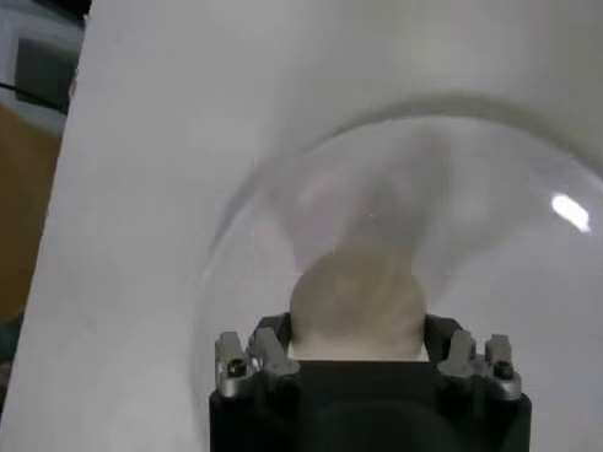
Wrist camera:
Prompt: Where along the depth axis is the steamed baozi at pixel <357, 303>, counting from the camera?
(A) 0.22 m
(B) 0.77 m
(C) 0.41 m
Response: (A)

Prompt: Estimate the true distance between the steamed baozi at pixel <357, 303> and the spot at <31, 182>.
(A) 1.21 m
(B) 2.60 m
(C) 0.56 m
Response: (A)

Prompt: Can you tell if the spot at <378, 80> is more than 0.65 m away from the camera?
(A) No
(B) Yes
Response: (A)

Prompt: Which is farther from the spot the photo was taken from, the spot at <12, 144> or the spot at <547, 193>?
(A) the spot at <547, 193>
(B) the spot at <12, 144>
Response: (B)

Prompt: I need to know: is the spot at <14, 240> nearer the camera than the spot at <97, 414> is?
(A) No
(B) Yes
Response: (A)

Prompt: what is distance of the spot at <399, 307> to the camera
(A) 0.09 m
(B) 0.34 m
(C) 0.14 m
(D) 0.22 m
Response: (D)

Prompt: Measure the spot at <547, 193> to the spot at <14, 240>, straight line.
(A) 2.21 m
(B) 0.47 m
(C) 0.79 m
(D) 1.32 m
Response: (D)

